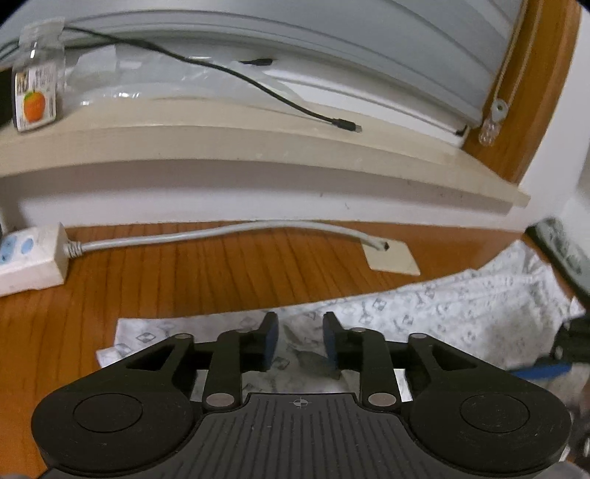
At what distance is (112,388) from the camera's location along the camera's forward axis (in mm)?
54

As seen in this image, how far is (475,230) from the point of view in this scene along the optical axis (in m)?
0.44

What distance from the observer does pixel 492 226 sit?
483 millimetres

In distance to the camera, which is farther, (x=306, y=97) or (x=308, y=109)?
(x=306, y=97)

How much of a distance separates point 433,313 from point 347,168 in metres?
0.15

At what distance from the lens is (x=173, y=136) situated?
0.522 ft

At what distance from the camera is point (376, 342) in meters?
0.09

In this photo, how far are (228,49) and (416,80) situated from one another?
24.1cm

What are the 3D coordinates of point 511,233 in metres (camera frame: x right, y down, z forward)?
(0.504, -0.042, 0.524)

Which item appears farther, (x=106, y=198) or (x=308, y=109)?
(x=308, y=109)

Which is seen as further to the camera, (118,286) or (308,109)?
(308,109)

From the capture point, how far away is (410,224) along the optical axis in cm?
37.4

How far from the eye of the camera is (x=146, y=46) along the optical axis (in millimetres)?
164

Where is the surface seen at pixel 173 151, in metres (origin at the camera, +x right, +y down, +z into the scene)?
(-0.087, -0.068, 0.166)

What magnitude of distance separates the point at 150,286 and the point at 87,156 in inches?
4.29

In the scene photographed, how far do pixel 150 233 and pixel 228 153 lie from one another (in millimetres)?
114

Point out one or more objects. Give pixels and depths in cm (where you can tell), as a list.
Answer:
- beige card [393, 258]: 30.0 cm
- wooden table [184, 276]: 20.7 cm
- orange label [35, 96]
- ledge [258, 147]: 18.8 cm
- white power strip [30, 258]
- black cable [258, 84]

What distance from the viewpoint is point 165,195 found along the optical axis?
229mm
